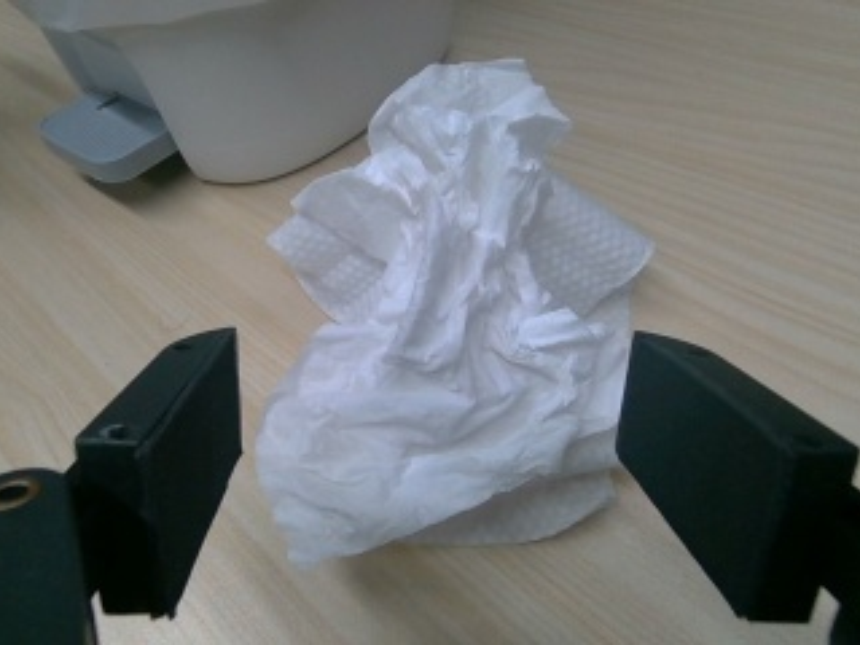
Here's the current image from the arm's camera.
(1) Could you tell me whether the tissue at pixel (434, 439) would fit into a gap 18 centimetres wide?
(A) Yes
(B) No
Solution: (A)
(2) Checking: how far is the grey foot pedal at pixel (111, 135) from my camera right now?
(A) 15.8 centimetres
(B) 25.2 centimetres
Solution: (B)
(3) The tissue at pixel (434, 439) and the grey foot pedal at pixel (111, 135): distance?
(A) 35.7 centimetres
(B) 20.0 centimetres
(C) 11.2 centimetres
(D) 6.3 centimetres
Solution: (B)
